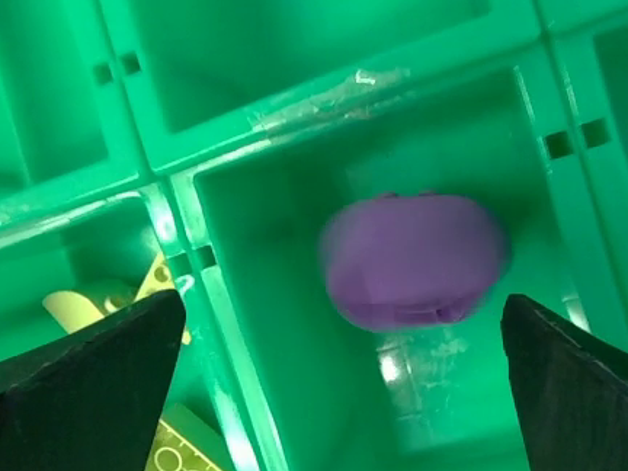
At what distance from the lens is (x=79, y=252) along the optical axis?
0.927 feet

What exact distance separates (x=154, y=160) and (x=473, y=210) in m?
0.12

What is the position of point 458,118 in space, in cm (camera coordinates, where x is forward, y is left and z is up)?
(22.8, -5.9, 4.7)

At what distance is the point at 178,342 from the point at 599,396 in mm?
104

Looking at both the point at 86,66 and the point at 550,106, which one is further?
the point at 86,66

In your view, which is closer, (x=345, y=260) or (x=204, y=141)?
(x=204, y=141)

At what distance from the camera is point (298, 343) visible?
0.21m

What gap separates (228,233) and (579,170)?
108mm

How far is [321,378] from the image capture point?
0.728 ft

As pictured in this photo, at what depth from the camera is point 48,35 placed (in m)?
0.28

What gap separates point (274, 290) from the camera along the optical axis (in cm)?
20.6

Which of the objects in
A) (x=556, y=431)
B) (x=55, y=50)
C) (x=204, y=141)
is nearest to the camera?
(x=556, y=431)

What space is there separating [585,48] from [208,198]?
117 millimetres

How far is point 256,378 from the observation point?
0.602 ft

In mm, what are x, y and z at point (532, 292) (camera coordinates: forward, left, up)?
(226, -89, -23)

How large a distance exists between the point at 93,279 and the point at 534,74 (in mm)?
220

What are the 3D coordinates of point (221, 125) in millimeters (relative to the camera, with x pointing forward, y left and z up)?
(171, 27, 32)

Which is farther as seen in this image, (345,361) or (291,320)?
(345,361)

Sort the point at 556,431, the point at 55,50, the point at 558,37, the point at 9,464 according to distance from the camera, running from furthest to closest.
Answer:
the point at 55,50
the point at 558,37
the point at 556,431
the point at 9,464

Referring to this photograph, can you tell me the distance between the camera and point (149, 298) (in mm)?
140

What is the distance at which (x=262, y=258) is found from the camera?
0.21 metres

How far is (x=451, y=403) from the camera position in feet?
0.80

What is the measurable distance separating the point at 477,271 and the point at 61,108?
0.678 feet
